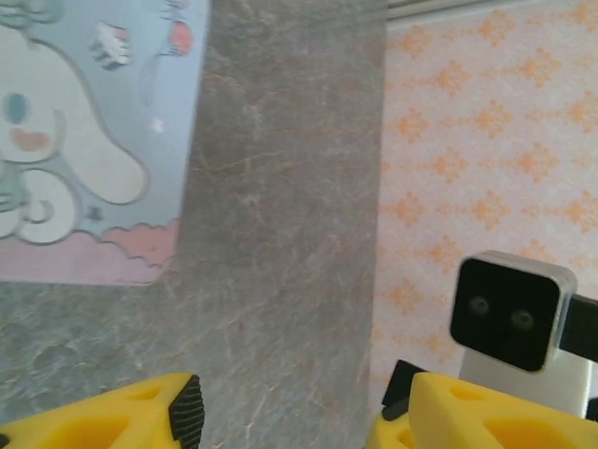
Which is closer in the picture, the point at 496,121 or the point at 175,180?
the point at 175,180

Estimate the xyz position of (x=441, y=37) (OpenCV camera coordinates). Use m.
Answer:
(0.234, -0.306, 0.701)

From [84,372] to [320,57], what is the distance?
378 mm

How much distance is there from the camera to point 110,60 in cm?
13.8

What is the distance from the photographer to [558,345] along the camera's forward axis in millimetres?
172

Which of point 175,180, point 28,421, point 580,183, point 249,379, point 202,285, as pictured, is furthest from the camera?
point 580,183

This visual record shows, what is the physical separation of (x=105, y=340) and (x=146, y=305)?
0.104ft

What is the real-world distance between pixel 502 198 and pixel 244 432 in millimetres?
508

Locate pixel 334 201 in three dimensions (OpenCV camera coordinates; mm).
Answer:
(42, -27, 506)

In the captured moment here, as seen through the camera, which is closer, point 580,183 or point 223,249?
point 223,249

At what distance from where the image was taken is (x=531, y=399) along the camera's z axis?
183mm

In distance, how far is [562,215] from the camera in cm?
60.6

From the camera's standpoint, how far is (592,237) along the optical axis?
0.588m

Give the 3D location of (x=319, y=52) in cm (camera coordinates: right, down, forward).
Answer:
(2.2, -18.4, 45.8)

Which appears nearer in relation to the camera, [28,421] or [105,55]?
[28,421]

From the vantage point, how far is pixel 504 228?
0.639 m

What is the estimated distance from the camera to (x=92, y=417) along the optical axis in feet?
0.223

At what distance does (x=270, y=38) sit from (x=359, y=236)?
0.303 metres

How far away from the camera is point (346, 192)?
53.8cm

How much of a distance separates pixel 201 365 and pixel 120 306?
0.088m

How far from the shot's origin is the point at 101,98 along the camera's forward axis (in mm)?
135

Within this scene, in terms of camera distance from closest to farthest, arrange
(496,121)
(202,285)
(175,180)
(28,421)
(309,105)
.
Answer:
(28,421) < (175,180) < (202,285) < (309,105) < (496,121)
